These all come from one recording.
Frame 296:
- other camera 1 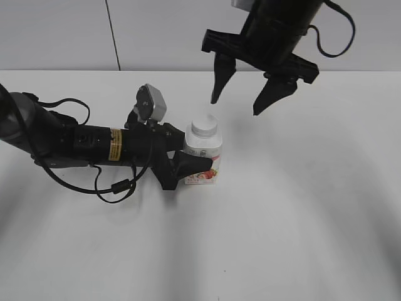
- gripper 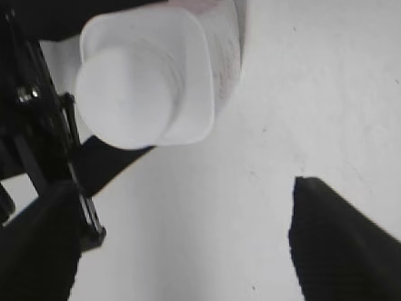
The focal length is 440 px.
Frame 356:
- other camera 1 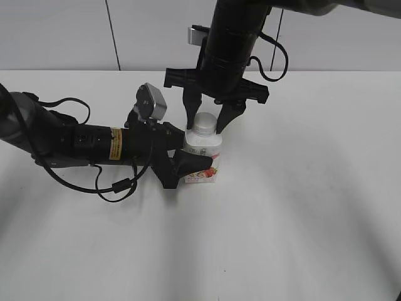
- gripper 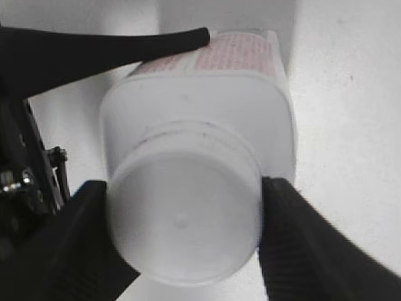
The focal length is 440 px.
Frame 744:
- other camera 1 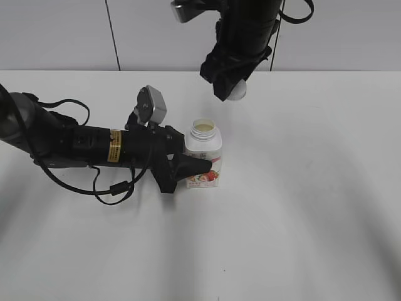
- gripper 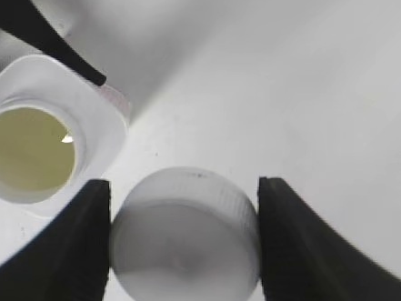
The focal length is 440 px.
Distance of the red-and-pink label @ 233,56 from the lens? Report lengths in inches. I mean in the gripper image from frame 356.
5 in.
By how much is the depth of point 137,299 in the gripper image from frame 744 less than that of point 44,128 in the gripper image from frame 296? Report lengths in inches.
4 in.
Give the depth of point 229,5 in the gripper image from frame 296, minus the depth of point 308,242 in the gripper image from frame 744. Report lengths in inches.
6 in.
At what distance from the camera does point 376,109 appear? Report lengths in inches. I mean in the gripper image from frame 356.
8 in.
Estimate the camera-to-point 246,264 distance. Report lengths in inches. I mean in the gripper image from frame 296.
13 in.
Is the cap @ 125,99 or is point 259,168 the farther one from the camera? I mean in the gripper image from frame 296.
Point 259,168.
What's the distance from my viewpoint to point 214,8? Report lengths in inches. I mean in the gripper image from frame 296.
8 in.
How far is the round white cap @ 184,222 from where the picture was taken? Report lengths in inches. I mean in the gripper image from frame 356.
4 in.
